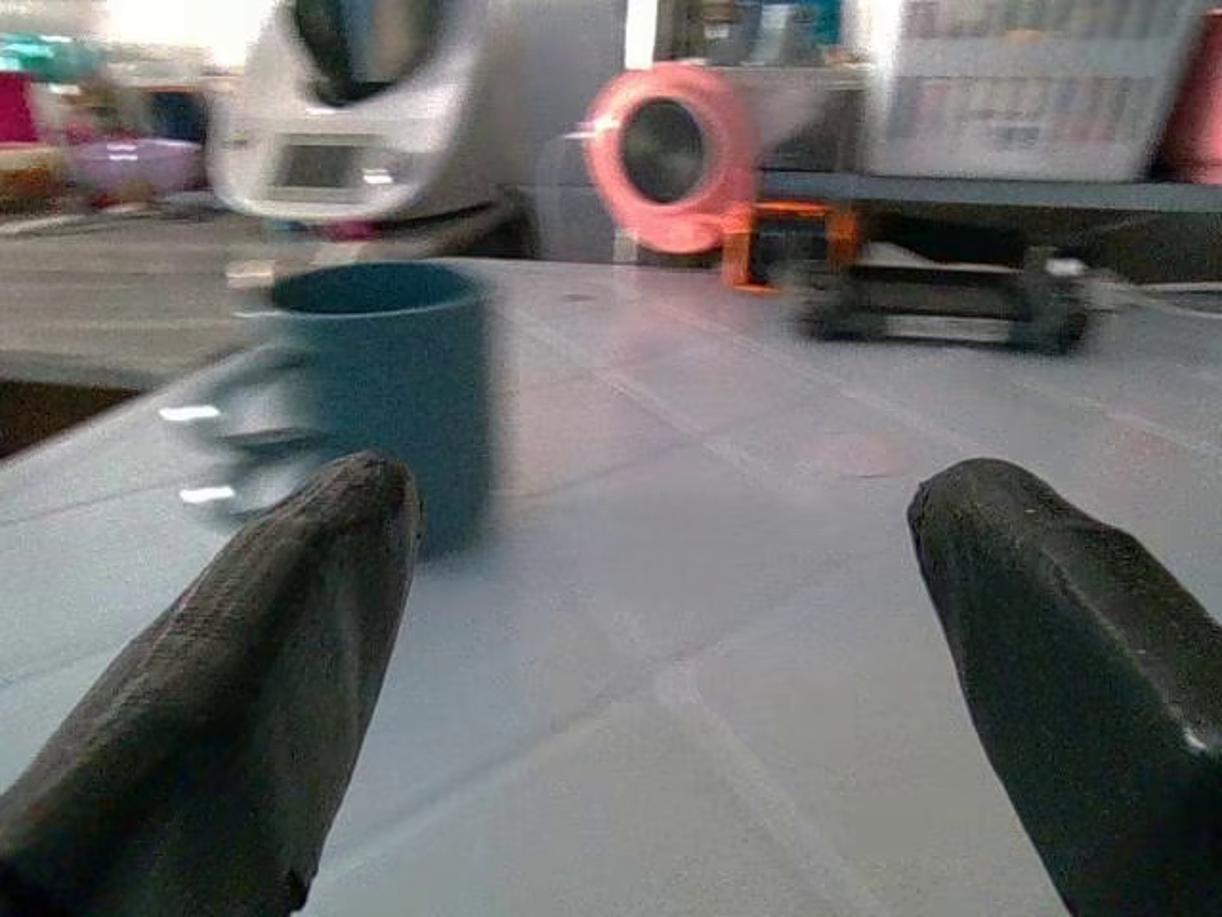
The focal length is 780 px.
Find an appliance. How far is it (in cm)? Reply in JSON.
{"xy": [358, 115], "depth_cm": 82.2}
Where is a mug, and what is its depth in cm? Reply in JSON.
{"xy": [371, 352], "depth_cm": 22.1}
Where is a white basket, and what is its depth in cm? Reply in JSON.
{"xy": [1054, 90], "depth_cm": 58.2}
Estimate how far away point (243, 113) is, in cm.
85.6
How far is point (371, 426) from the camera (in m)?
0.233
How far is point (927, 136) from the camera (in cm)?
61.7
